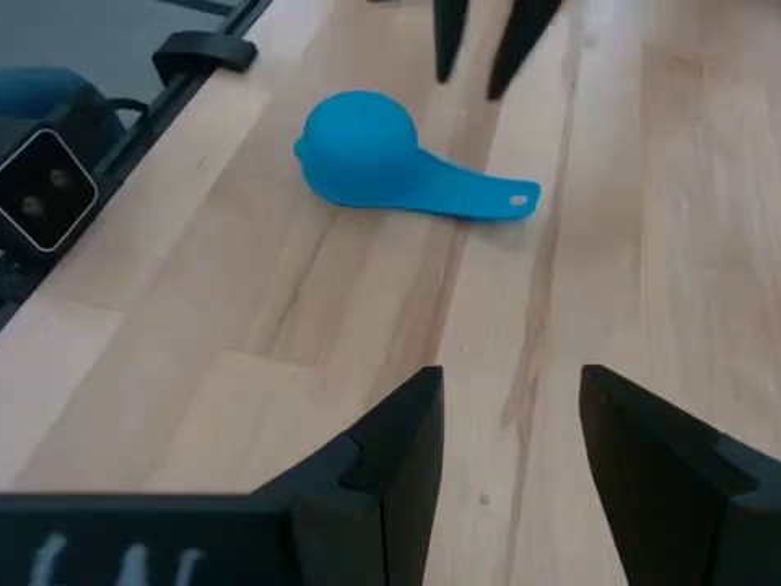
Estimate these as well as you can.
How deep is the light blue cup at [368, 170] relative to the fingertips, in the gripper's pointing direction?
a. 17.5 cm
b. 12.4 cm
a
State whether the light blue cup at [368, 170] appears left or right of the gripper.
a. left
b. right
a
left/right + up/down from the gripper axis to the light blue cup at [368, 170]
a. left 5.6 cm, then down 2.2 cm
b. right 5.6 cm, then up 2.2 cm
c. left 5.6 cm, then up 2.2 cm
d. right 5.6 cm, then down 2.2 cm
c
